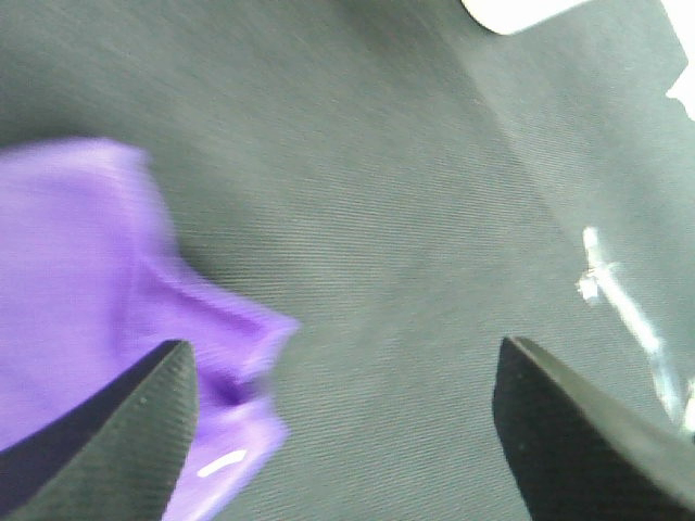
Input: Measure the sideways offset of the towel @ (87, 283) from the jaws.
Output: Probably 0.109 m left.
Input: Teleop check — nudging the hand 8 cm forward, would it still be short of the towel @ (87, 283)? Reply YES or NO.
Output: YES
